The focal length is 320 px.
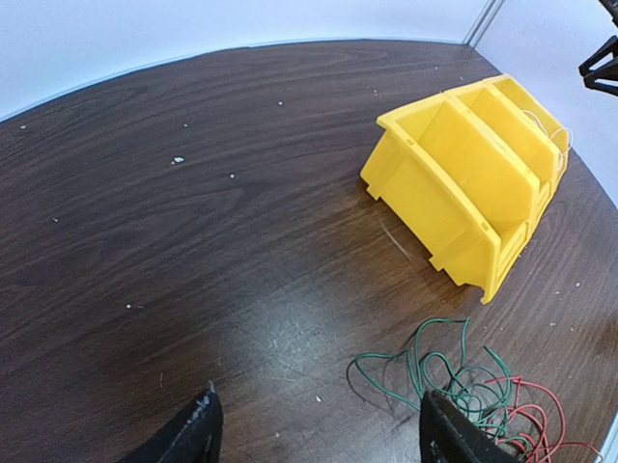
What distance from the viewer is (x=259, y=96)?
1.135 feet

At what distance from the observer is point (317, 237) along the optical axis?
27.5 centimetres

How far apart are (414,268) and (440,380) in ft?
0.336

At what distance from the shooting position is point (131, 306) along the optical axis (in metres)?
0.208

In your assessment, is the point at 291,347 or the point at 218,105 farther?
the point at 218,105

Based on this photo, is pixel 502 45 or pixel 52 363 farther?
pixel 502 45

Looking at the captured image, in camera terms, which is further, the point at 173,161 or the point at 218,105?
the point at 218,105

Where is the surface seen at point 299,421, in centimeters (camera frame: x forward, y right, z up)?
(20.1, -1.2, -12.4)

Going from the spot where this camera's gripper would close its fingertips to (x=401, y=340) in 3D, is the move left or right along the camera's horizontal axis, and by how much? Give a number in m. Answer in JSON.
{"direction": "right", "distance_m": 0.066}

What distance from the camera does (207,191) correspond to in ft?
0.884

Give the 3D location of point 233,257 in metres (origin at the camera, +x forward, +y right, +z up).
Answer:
(0.248, -0.066, -0.012)

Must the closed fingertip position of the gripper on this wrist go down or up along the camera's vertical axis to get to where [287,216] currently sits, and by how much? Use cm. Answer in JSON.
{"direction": "up", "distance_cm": 7.4}

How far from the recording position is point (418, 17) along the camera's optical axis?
538 millimetres

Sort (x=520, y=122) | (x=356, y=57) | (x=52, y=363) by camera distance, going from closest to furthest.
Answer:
(x=52, y=363)
(x=520, y=122)
(x=356, y=57)

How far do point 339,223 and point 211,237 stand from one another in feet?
0.364

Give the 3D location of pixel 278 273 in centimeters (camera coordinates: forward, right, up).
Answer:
(25.1, -3.0, -2.5)

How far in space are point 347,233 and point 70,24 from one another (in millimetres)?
396

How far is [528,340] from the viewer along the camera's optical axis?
27.9 centimetres

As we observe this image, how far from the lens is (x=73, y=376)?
0.171 m

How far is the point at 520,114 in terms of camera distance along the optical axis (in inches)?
13.69

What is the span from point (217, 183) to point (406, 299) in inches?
7.58

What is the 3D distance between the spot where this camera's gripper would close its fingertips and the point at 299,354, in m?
0.136

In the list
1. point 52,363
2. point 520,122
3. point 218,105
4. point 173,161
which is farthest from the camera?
point 520,122

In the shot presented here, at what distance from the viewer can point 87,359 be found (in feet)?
0.593

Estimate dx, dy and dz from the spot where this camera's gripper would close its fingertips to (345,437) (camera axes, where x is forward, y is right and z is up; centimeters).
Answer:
(10.9, 1.9, -8.7)

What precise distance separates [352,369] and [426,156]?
0.174 m

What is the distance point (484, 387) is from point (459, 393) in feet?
0.100
